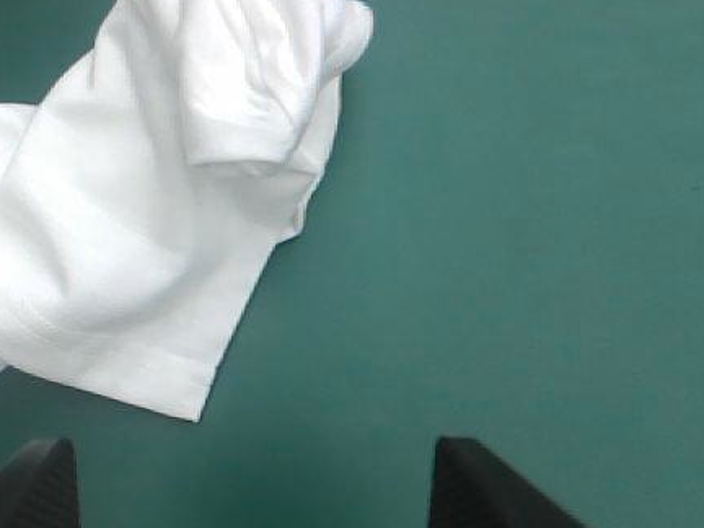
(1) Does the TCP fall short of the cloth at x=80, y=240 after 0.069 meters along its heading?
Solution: Yes.
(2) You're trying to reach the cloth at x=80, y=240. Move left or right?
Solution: Should be left.
